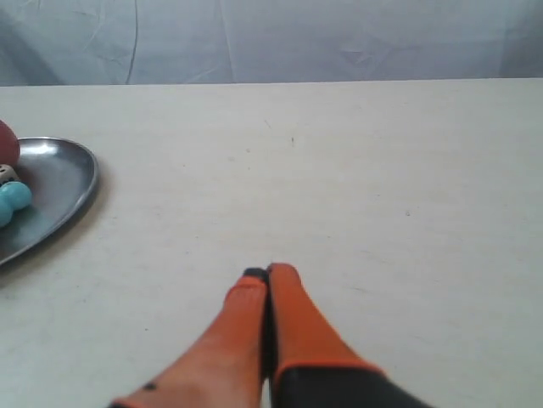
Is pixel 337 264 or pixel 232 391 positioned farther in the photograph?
pixel 337 264

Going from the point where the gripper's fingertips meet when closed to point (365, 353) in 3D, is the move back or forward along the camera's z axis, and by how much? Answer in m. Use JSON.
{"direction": "forward", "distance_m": 0.166}

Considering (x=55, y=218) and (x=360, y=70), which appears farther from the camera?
(x=360, y=70)

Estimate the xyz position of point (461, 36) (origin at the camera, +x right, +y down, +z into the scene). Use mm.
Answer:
(321, -253, 712)

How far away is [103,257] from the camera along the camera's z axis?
38.5 cm

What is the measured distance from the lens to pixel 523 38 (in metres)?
0.696

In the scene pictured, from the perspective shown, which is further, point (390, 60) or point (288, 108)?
point (390, 60)

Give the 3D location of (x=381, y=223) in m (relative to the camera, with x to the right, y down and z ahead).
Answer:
(0.103, 0.034, 0.388)

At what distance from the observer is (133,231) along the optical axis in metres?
0.410

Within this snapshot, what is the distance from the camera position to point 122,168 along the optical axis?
0.506 m

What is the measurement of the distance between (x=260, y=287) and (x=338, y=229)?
293 millimetres

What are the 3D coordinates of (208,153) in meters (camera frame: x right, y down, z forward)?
(-0.077, -0.042, 0.518)

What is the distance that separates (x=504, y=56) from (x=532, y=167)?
368mm

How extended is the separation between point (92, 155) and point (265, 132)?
214 millimetres

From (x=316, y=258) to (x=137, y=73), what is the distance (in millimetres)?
682

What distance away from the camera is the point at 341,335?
11.75 inches

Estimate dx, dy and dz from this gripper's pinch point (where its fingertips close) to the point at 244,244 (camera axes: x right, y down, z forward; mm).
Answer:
(-23, 20, 260)

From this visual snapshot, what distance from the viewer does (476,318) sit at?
11.83 inches

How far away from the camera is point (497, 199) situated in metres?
0.401

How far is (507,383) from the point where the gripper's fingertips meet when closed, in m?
0.223

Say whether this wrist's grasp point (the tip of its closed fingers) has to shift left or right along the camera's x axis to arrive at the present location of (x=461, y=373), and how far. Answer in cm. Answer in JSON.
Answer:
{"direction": "right", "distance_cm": 12.3}

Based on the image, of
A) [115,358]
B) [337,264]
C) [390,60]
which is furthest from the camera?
[390,60]

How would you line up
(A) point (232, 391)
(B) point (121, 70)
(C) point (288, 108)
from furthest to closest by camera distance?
(B) point (121, 70) > (C) point (288, 108) > (A) point (232, 391)

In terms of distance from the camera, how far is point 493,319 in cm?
29.9

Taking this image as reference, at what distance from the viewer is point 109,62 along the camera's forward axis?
2.888 feet

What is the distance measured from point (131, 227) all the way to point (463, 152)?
1.198 ft

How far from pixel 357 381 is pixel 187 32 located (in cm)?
82.1
